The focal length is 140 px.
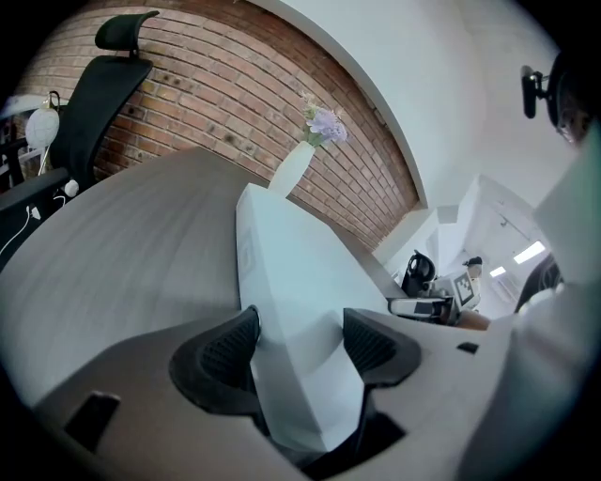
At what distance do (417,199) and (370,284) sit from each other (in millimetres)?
1535

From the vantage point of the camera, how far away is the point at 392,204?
109.5cm

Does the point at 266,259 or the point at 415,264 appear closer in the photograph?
the point at 266,259

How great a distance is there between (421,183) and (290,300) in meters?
1.31

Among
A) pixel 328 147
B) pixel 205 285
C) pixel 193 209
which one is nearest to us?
pixel 205 285

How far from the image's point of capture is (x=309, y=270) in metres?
0.13

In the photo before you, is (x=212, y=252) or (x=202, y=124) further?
(x=202, y=124)

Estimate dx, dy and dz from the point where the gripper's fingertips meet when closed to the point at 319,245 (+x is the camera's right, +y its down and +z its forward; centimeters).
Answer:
(1.5, -4.6, 6.0)

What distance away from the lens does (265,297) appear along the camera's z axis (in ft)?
0.31

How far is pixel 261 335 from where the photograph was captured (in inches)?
3.28

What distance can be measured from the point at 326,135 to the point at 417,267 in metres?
1.06

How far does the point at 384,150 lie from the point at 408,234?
851mm

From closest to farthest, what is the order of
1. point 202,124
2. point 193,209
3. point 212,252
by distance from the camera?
point 212,252 < point 193,209 < point 202,124

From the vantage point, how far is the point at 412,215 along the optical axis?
1199mm

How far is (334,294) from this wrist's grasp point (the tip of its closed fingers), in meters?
0.03

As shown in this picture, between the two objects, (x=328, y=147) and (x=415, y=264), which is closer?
(x=328, y=147)

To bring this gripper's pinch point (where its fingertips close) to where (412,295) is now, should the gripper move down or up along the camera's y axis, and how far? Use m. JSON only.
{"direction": "down", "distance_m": 0.350}

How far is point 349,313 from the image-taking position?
0.278 ft

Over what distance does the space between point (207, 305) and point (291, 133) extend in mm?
734

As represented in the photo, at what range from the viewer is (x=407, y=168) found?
2.949ft

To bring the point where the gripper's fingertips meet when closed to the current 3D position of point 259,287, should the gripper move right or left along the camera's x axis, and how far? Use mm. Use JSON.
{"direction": "left", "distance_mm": 39}

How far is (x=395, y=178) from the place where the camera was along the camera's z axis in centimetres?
92.8

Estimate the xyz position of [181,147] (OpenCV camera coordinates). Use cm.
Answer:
(-52.8, -41.0, 45.0)

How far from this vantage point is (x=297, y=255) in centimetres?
13.0

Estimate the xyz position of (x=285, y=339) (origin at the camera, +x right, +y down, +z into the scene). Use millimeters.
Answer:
(-9, 58, 71)

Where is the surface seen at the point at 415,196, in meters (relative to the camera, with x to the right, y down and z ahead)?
(1.119, -0.416, 1.132)

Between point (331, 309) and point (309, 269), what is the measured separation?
0.131ft
